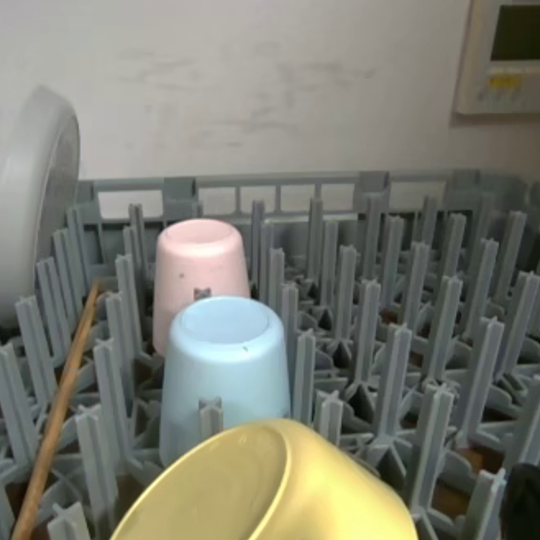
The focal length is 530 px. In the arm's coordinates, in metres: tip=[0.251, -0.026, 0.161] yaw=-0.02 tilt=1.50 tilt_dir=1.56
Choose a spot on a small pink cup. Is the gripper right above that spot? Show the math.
Small pink cup: pixel (201, 270)
Spot straight below the gripper: below the picture
Gap right in the picture ≈ -0.032 m
Gap up in the picture ≈ 0.251 m
Picture right, in the arm's axes = (cos(yaw), sin(yaw)) = (cos(-0.02), sin(-0.02)) = (1.000, -0.020)
Picture up, in the arm's axes = (-sin(yaw), cos(yaw)) = (0.020, 1.000)
Move = gap right × picture right + gap up × picture up = -0.032 × (1.000, -0.020) + 0.251 × (0.020, 1.000) = (-0.027, 0.252) m
New position = tip + move = (0.251, -0.026) + (-0.027, 0.252) = (0.224, 0.226) m
Distance to move = √((-0.027)² + 0.252²) = 0.253 m
Lined up (within 0.02 m)? 0.253 ≥ 0.02, so no
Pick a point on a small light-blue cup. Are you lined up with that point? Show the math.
Small light-blue cup: pixel (224, 370)
Spot straight below the gripper: below the picture
Gap right in the picture ≈ -0.012 m
Gap up in the picture ≈ 0.136 m
Picture right, in the arm's axes = (cos(yaw), sin(yaw)) = (cos(-0.02), sin(-0.02)) = (1.000, -0.020)
Picture up, in the arm's axes = (-sin(yaw), cos(yaw)) = (0.020, 1.000)
Move = gap right × picture right + gap up × picture up = -0.012 × (1.000, -0.020) + 0.136 × (0.020, 1.000) = (-0.009, 0.136) m
New position = tip + move = (0.251, -0.026) + (-0.009, 0.136) = (0.242, 0.110) m
Distance to move = √((-0.009)² + 0.136²) = 0.136 m
Lined up (within 0.02 m)? 0.136 ≥ 0.02, so no
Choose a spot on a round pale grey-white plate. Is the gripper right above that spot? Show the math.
Round pale grey-white plate: pixel (33, 181)
Spot straight below the gripper: below the picture
Gap right in the picture ≈ -0.138 m
Gap up in the picture ≈ 0.265 m
Picture right, in the arm's axes = (cos(yaw), sin(yaw)) = (cos(-0.02), sin(-0.02)) = (1.000, -0.020)
Picture up, in the arm's axes = (-sin(yaw), cos(yaw)) = (0.020, 1.000)
Move = gap right × picture right + gap up × picture up = -0.138 × (1.000, -0.020) + 0.265 × (0.020, 1.000) = (-0.133, 0.268) m
New position = tip + move = (0.251, -0.026) + (-0.133, 0.268) = (0.118, 0.242) m
Distance to move = √((-0.133)² + 0.268²) = 0.299 m
Lined up (within 0.02 m)? 0.299 ≥ 0.02, so no
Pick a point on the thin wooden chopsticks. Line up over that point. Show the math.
Thin wooden chopsticks: pixel (53, 429)
Spot straight below the gripper: below the picture
Gap right in the picture ≈ -0.118 m
Gap up in the picture ≈ 0.174 m
Picture right, in the arm's axes = (cos(yaw), sin(yaw)) = (cos(-0.02), sin(-0.02)) = (1.000, -0.020)
Picture up, in the arm's axes = (-sin(yaw), cos(yaw)) = (0.020, 1.000)
Move = gap right × picture right + gap up × picture up = -0.118 × (1.000, -0.020) + 0.174 × (0.020, 1.000) = (-0.115, 0.176) m
New position = tip + move = (0.251, -0.026) + (-0.115, 0.176) = (0.136, 0.150) m
Distance to move = √((-0.115)² + 0.176²) = 0.210 m
Lined up to begin with (within 0.02 m)? 0.210 ≥ 0.02, so no
